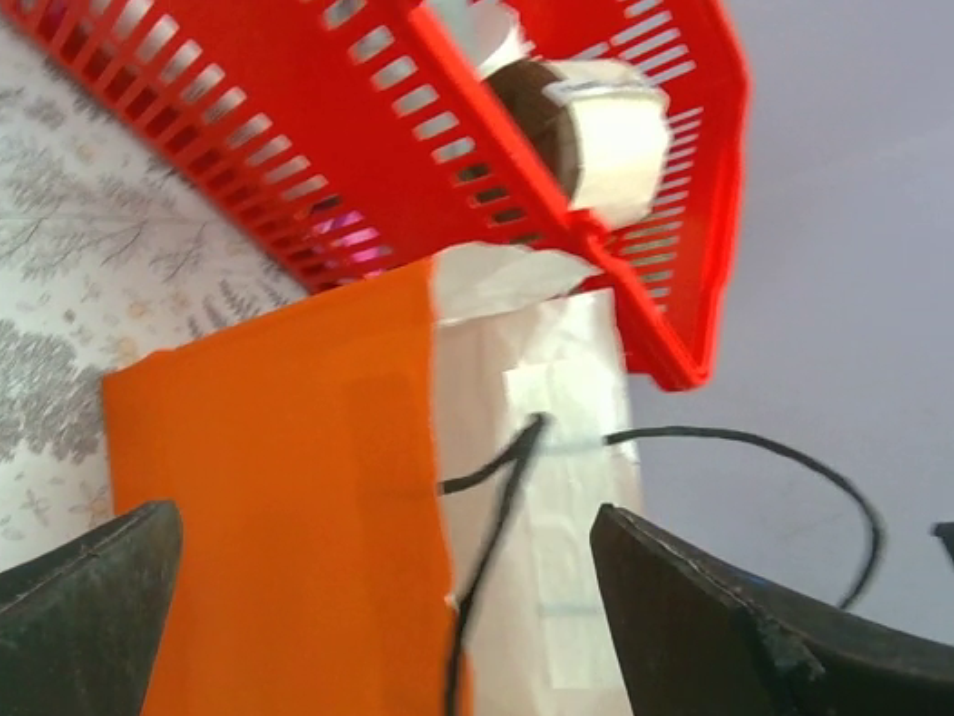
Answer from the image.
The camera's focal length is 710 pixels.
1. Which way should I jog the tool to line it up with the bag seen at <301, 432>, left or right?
left
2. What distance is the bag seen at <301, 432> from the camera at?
0.278 m
